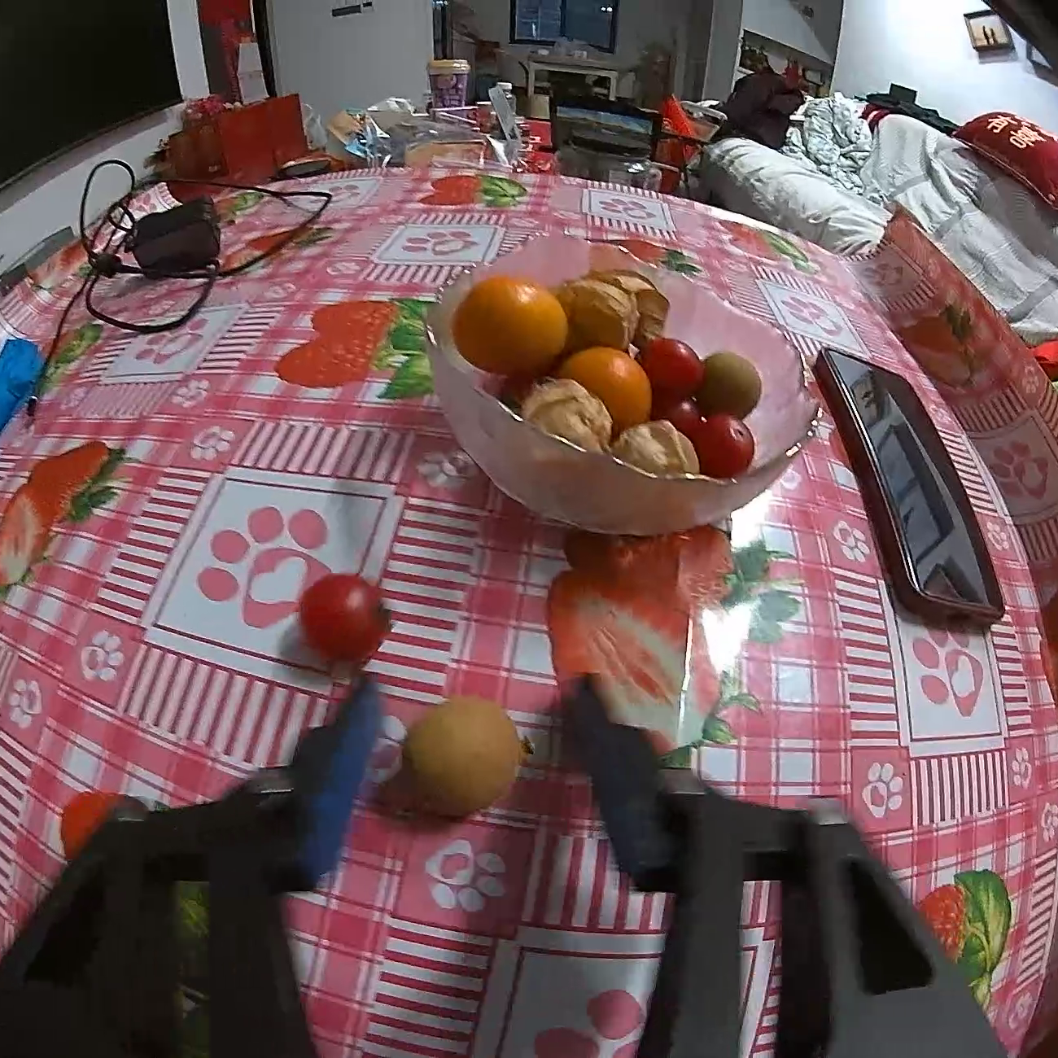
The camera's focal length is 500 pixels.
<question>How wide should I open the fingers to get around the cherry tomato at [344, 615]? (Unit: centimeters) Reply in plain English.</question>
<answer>Edge to edge, the cherry tomato at [344, 615] spans 2.4 cm.</answer>
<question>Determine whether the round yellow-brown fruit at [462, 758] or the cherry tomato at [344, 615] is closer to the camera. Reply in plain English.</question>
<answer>Of the round yellow-brown fruit at [462, 758] and the cherry tomato at [344, 615], nearest the camera position is the round yellow-brown fruit.</answer>
